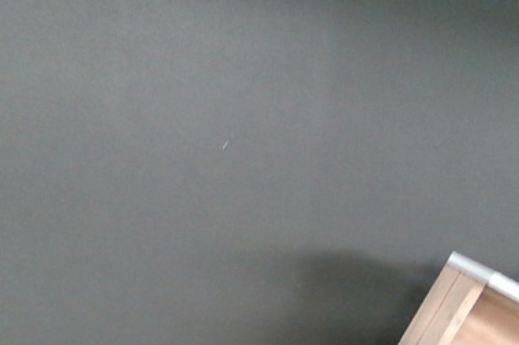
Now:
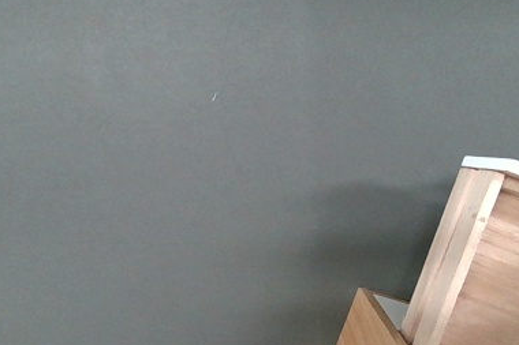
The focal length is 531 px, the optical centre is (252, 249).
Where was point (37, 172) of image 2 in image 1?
[39, 184]
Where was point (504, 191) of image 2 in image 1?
[483, 296]
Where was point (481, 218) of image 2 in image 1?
[457, 319]
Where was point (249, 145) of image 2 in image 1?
[250, 196]
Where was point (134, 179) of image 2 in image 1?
[133, 208]
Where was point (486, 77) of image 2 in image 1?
[486, 174]
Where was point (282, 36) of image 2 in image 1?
[300, 99]
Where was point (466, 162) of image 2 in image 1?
[452, 261]
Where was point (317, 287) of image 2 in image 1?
[291, 342]
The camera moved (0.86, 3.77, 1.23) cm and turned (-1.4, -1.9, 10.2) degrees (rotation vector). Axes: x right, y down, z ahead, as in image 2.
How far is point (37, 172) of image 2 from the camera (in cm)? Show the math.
In image 1: (39, 184)
Lens distortion: small
With the camera's turn undone = (39, 184) rotated by (1.4, 1.9, -10.2) degrees = (49, 209)
Disparity in y = 209 − 172 = 37 px
Pixels from centre = 209 − 249 = -40 px
Depth = (focal length × move down − pixels from centre × move ahead) ÷ disparity = (531 × 3.77 − (-40) × 1.23) ÷ 37 = (2001.87 − (-49.2)) ÷ 37 = 2051.07 ÷ 37 = 55.4 cm
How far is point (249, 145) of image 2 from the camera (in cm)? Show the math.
In image 1: (250, 196)
Lens distortion: small
With the camera's turn undone = (250, 196) rotated by (1.4, 1.9, -10.2) degrees = (257, 183)
Disparity in y = 183 − 145 = 38 px
Pixels from centre = 183 − 249 = -66 px
Depth = (focal length × move down − pixels from centre × move ahead) ÷ disparity = (531 × 3.77 − (-66) × 1.23) ÷ 38 = (2001.87 − (-81.18)) ÷ 38 = 2083.05 ÷ 38 = 54.8 cm
